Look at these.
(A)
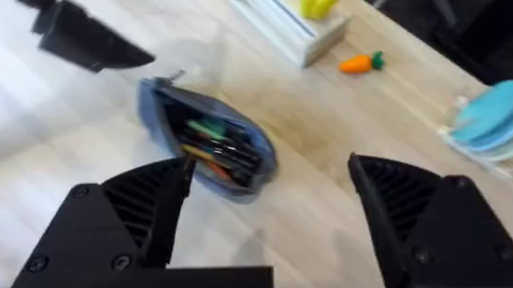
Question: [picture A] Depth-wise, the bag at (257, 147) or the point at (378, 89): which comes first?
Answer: The bag at (257, 147).

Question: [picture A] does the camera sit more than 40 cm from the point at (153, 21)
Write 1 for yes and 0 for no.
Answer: 1

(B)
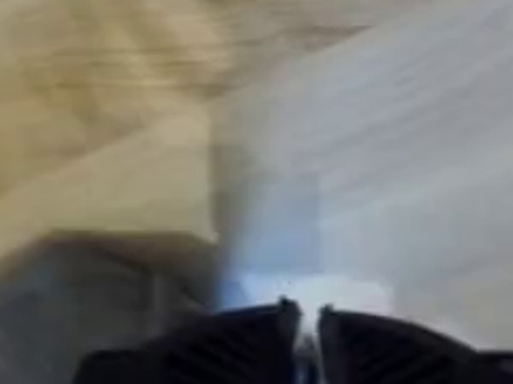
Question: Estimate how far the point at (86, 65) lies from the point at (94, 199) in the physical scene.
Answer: About 4.6 cm.

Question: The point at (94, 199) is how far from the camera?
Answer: About 26.8 cm.

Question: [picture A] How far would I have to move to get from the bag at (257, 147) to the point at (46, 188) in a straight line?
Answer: About 31.7 cm.

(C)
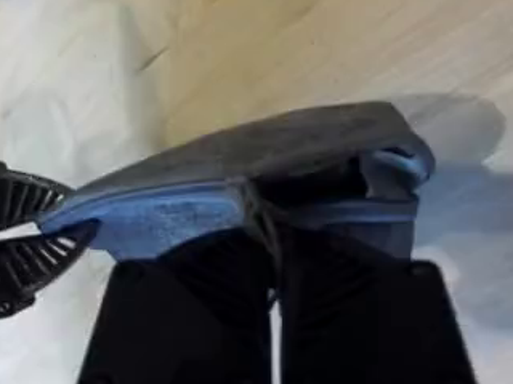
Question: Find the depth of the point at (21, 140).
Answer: About 51.4 cm.

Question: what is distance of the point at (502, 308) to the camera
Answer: About 29.2 cm.

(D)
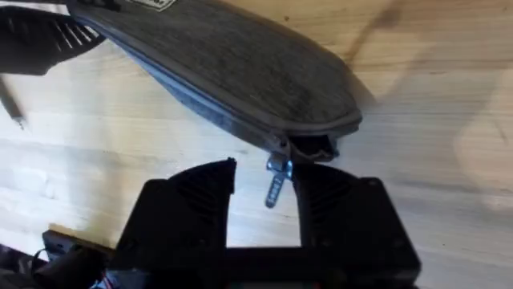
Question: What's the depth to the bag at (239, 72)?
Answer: About 18.3 cm.

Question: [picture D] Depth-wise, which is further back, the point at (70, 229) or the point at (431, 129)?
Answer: The point at (70, 229).

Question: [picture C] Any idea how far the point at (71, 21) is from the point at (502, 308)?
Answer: About 37.6 cm.

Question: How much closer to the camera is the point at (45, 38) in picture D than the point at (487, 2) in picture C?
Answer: 8.1 cm.

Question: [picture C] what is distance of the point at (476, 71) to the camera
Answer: About 29.1 cm.

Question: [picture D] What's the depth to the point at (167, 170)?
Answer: About 33.9 cm.

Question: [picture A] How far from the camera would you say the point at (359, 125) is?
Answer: About 55.1 cm.

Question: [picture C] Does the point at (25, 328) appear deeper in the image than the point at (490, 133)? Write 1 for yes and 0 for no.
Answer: 1

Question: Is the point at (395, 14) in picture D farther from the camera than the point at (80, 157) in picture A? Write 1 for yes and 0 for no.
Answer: 0

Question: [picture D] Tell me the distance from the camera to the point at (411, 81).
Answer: About 21.3 cm.

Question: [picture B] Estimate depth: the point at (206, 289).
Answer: About 27.9 cm.

